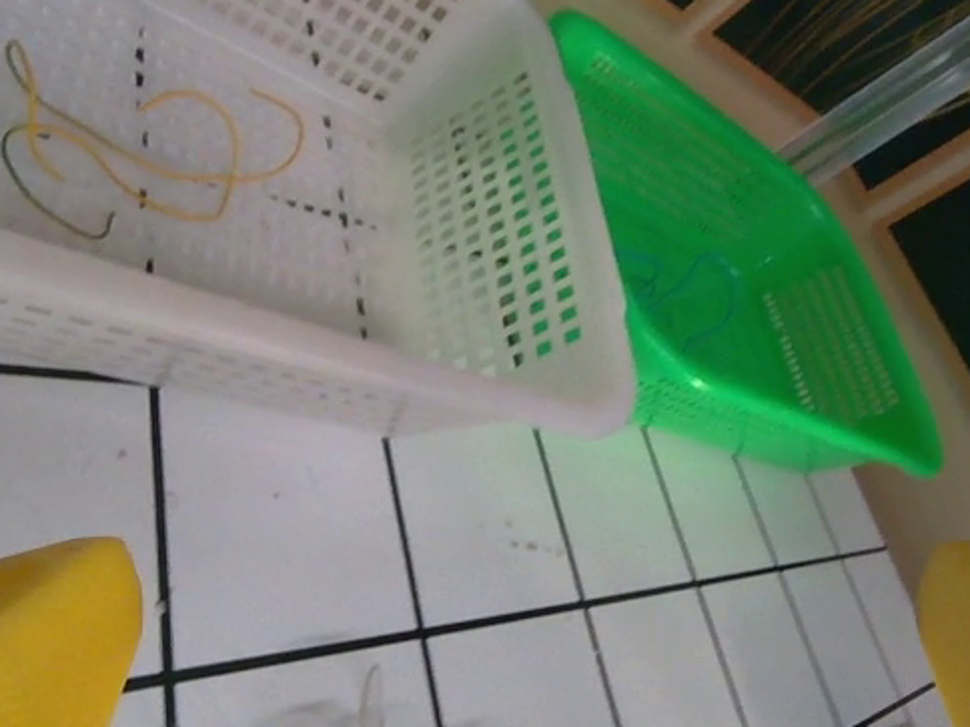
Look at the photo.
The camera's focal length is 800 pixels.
Identify whether the white basket at pixel x=479, y=207 is left or right of the gripper in the image.
Answer:
Confirmed: left.
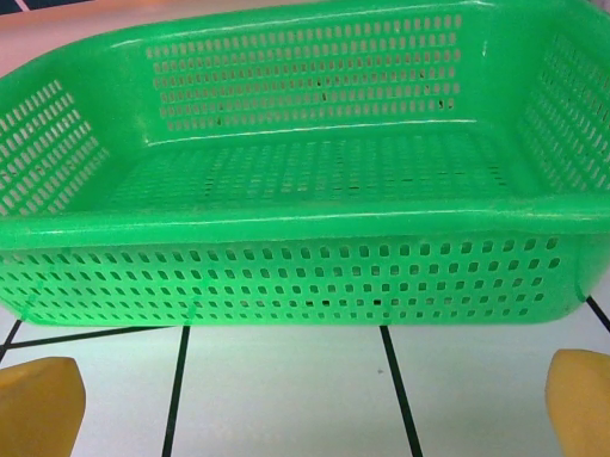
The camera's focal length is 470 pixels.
Identify whether the green basket at pixel x=278, y=273 is left or right of the gripper in the image.
Answer:
Confirmed: left.
